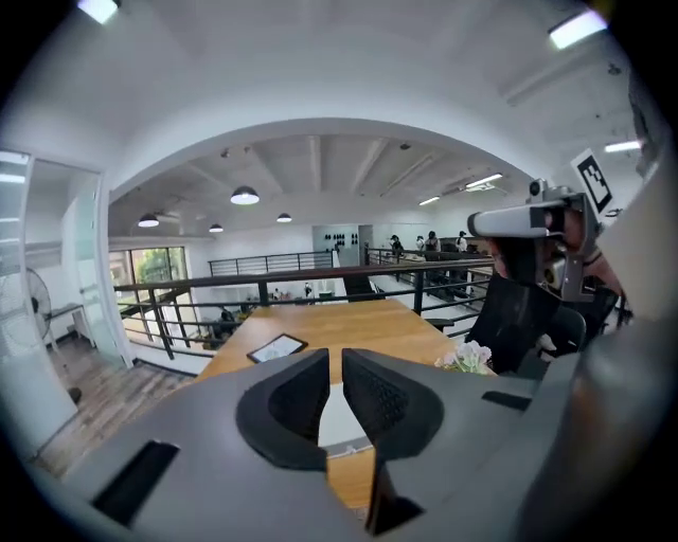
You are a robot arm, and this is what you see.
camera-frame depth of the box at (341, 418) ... 0.253 metres.
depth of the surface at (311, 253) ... 6.985 metres.
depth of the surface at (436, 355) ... 0.496 metres.
